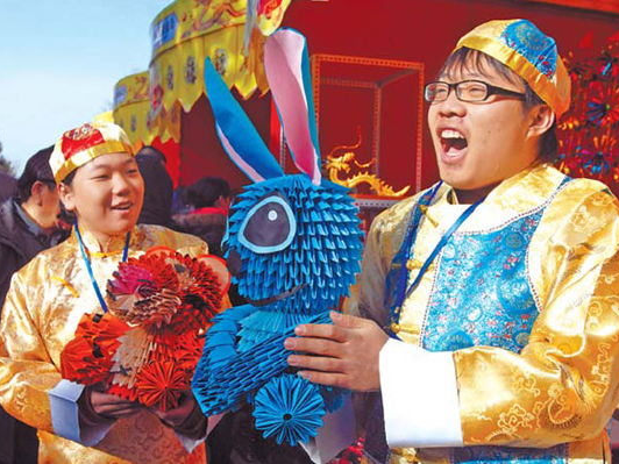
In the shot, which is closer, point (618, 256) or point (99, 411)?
point (618, 256)

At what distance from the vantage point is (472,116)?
1302 millimetres

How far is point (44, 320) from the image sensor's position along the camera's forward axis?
1959 millimetres

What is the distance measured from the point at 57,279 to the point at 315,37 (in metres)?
3.32

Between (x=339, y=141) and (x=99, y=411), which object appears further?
(x=339, y=141)

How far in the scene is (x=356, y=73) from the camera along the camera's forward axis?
193 inches

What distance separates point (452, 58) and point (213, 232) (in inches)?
91.1

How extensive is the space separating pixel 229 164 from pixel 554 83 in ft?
20.0

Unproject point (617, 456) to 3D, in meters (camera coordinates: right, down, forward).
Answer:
(1.97, 1.44, 3.93)

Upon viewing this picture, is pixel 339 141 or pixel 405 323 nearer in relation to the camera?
pixel 405 323

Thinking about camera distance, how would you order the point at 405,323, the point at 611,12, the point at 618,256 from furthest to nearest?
the point at 611,12
the point at 405,323
the point at 618,256

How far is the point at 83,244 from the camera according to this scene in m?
2.08

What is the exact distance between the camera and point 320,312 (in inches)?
48.0

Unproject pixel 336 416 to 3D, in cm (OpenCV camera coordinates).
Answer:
(6, 40, 133)

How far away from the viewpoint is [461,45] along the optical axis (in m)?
1.38

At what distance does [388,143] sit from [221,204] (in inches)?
69.2

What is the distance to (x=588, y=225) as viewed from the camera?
121cm

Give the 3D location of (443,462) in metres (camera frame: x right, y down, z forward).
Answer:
(0.28, 0.48, 1.29)

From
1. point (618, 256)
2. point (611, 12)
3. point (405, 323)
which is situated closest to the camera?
point (618, 256)

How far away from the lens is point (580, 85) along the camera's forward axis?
16.6ft

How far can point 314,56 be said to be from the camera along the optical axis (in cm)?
437

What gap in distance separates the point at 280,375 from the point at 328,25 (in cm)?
408

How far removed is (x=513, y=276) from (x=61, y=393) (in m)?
1.23
